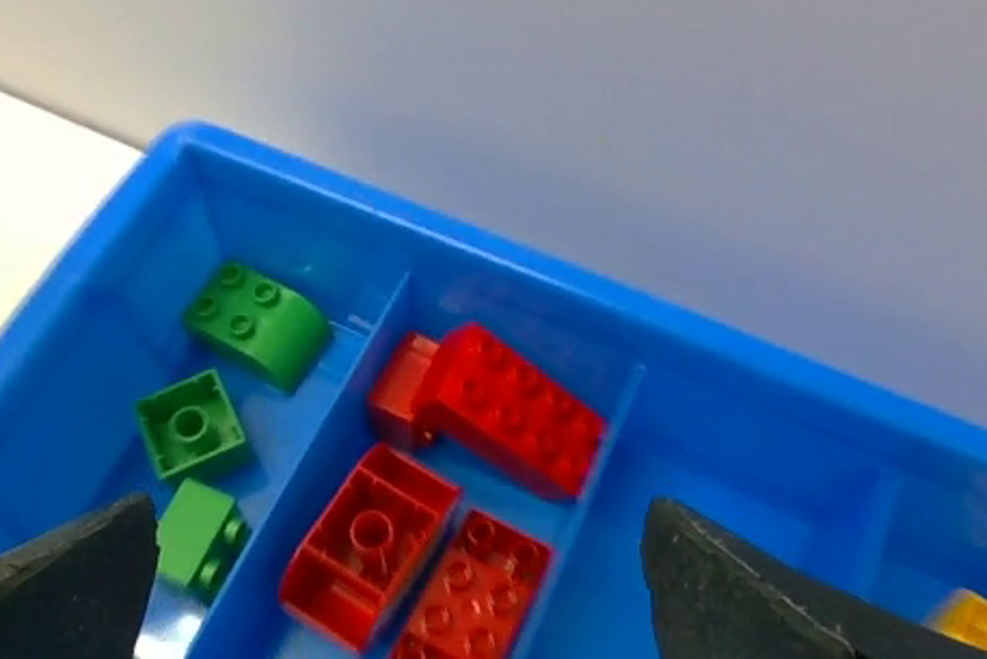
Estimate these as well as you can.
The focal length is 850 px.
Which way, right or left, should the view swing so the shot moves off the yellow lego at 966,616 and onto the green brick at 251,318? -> left
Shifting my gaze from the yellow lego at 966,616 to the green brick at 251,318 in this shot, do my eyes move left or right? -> left
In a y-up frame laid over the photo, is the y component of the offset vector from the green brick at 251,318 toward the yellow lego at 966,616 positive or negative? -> negative
